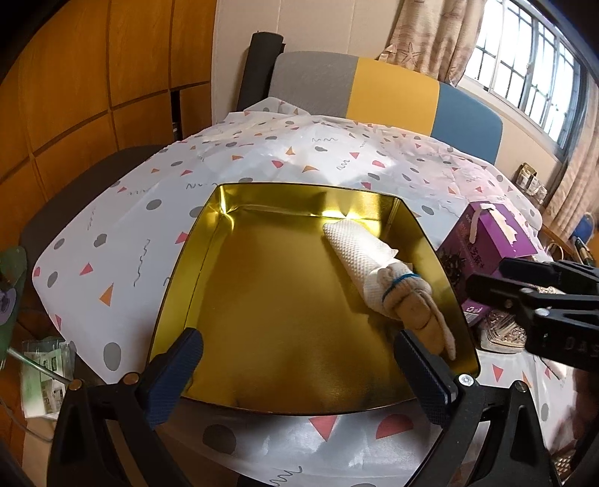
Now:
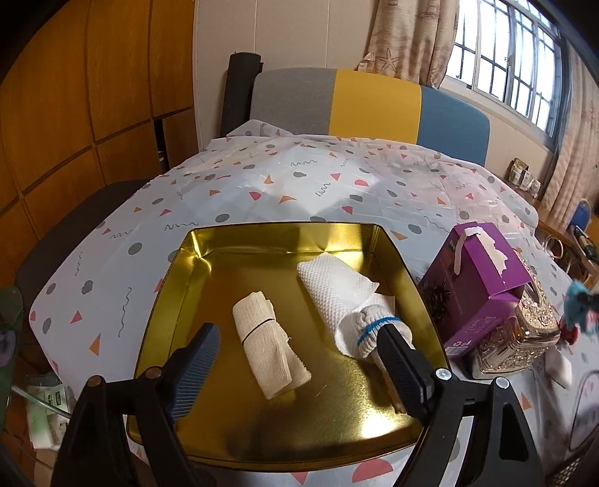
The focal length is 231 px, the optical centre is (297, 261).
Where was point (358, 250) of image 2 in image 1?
[377, 220]
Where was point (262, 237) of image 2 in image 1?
[289, 197]
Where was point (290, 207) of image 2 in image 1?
[313, 176]
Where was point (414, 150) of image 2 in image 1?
[428, 142]
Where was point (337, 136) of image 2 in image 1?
[355, 121]
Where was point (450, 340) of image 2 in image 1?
[463, 304]
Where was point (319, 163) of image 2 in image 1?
[339, 142]
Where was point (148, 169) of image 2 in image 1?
[162, 138]
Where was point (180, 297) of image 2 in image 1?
[204, 247]
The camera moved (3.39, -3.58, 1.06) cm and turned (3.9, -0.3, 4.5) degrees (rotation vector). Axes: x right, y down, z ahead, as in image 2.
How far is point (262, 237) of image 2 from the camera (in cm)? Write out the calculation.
In image 1: (289, 197)
Lens distortion: small
Without the rotation = (289, 197) rotated by (-3.9, 0.3, -4.5) degrees = (286, 214)
Disparity in x = 286 - 262 = 24 px
Pixels from centre = 286 - 297 = -11 px
Depth = (focal length · move right - pixels from centre · move ahead) / disparity = (231 · 3.39 - (-11) · 1.06) / 24 = (783.09 - (-11.66)) / 24 = 794.75 / 24 = 33.1 cm
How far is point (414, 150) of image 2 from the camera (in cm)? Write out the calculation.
In image 1: (428, 142)
Lens distortion: too large to triangulate
Depth by eye ≈ 75.5 cm
